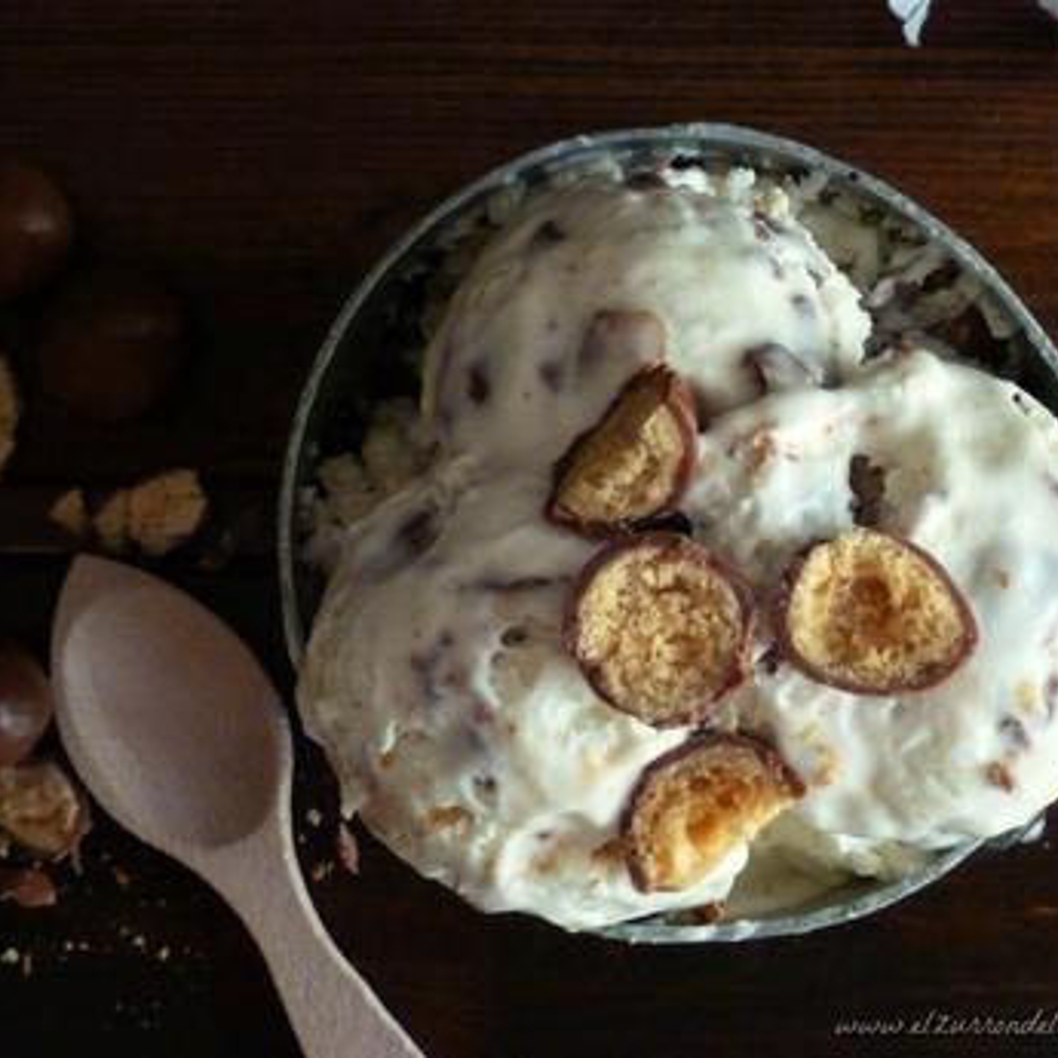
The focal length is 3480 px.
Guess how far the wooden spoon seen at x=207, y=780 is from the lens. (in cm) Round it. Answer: Roughly 40 cm.
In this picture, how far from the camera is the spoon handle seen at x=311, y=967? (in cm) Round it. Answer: About 40 cm from the camera.
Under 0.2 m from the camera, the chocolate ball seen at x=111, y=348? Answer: No
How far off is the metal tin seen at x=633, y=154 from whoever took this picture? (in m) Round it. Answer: That's 0.37 m.
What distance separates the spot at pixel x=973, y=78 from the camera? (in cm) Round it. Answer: The spot at pixel x=973, y=78 sits about 41 cm away.
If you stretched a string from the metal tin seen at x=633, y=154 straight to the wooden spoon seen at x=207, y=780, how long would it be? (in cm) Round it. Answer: 9 cm
